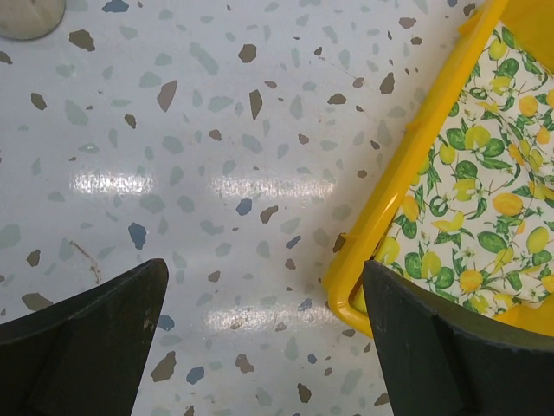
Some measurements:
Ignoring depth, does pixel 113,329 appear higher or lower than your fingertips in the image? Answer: lower
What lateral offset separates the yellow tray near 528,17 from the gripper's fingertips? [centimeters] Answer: right 26cm
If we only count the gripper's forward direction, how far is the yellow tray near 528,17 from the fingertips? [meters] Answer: 0.29m
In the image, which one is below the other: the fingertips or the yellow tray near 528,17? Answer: the fingertips
